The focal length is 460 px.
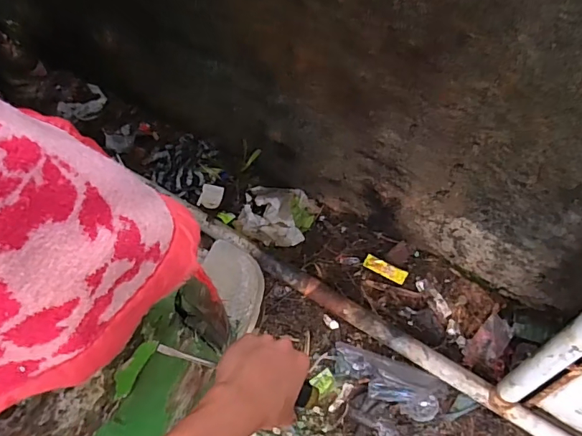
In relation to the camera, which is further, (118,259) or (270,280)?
(270,280)

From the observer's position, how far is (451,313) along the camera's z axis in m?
1.276

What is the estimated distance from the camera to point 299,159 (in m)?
1.351

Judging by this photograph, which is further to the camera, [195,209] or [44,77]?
[44,77]

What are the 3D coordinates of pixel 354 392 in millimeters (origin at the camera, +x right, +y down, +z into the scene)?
(169, 469, 1247)

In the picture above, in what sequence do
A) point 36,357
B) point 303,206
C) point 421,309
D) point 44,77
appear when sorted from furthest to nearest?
point 44,77, point 303,206, point 421,309, point 36,357

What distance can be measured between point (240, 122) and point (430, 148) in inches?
23.59

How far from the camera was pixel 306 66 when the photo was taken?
1018 millimetres

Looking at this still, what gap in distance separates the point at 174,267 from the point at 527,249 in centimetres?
98.9

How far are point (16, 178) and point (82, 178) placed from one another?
42 mm

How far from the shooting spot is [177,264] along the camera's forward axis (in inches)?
11.98

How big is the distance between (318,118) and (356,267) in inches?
18.05

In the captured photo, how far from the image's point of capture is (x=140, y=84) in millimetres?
1513

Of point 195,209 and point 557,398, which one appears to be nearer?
point 557,398

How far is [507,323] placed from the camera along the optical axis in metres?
1.218

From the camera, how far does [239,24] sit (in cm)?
102.4

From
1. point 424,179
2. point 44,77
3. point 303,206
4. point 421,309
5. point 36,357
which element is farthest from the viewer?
point 44,77

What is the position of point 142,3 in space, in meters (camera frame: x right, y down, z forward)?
(-0.394, -0.568, 1.216)

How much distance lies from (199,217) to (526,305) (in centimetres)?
93.4

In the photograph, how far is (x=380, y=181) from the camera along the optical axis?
1201mm

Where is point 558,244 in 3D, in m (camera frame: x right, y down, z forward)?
(0.576, 0.058, 1.014)

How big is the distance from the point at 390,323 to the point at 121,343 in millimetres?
1033

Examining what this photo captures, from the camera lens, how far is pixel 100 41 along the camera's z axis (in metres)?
1.459
